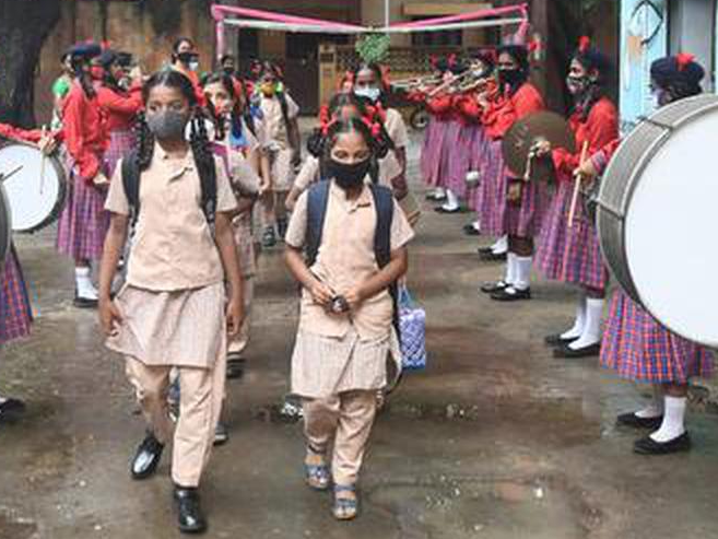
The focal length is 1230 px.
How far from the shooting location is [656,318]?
142 inches

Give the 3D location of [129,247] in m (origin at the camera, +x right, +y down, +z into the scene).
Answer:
(-0.87, -0.08, 4.63)

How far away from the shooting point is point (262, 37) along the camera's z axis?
29369mm

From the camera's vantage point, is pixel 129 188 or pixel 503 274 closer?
pixel 129 188

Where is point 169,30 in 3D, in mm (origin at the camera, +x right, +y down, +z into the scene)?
(-2639, -3341, 16978)

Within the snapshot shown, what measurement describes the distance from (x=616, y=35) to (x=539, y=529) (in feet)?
54.4

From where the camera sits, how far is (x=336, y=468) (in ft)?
14.6

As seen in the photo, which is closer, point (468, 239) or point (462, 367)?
point (462, 367)

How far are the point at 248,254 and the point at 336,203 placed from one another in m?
1.71

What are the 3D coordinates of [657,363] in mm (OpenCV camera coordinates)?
(1217, 383, 5067)

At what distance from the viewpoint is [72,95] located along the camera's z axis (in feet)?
25.0

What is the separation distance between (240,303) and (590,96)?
2.68 meters

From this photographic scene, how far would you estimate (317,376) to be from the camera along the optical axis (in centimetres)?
430

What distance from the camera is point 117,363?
21.8 feet

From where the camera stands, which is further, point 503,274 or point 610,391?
point 503,274

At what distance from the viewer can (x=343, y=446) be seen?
4427 millimetres

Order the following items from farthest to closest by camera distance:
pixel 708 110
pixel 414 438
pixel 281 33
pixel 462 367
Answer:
pixel 281 33 > pixel 462 367 > pixel 414 438 > pixel 708 110

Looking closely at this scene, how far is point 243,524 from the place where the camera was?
14.4 feet

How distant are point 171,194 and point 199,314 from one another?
1.44ft

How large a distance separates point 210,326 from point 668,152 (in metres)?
1.72

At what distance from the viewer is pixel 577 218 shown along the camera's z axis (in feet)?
21.7

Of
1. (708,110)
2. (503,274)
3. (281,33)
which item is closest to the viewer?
(708,110)

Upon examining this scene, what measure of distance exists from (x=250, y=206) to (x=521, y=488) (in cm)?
168
